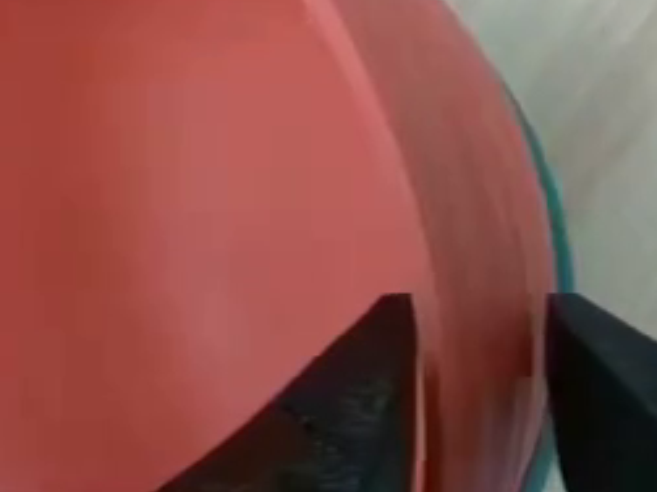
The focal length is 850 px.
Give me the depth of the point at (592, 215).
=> 202 mm
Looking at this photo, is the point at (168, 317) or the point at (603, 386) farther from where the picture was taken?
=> The point at (168, 317)
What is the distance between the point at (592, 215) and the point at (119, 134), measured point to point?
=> 112 mm
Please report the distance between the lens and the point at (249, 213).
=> 184 mm
